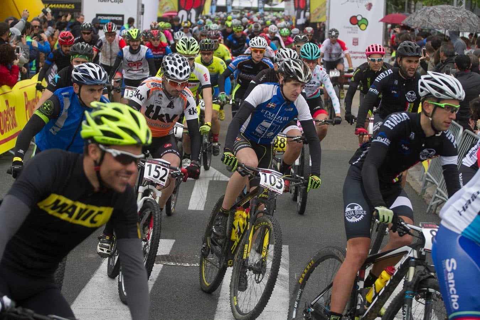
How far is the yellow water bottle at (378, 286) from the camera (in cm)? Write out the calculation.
Edge pixels: (393, 266), (366, 302)
Physical span: about 28.6 cm
Span in the image = sqrt((393 - 366)^2 + (302 - 266)^2) = 45 px
Focal length: about 650 px
Depth = focal length * physical span / span in the image = 650 * 28.6 / 45 = 413.1 cm
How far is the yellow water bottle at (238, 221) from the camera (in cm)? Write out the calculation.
Edge pixels: (241, 207), (233, 241)
Physical span: about 30.7 cm
Span in the image = sqrt((241 - 233)^2 + (241 - 207)^2) = 35 px
Depth = focal length * physical span / span in the image = 650 * 30.7 / 35 = 570.1 cm
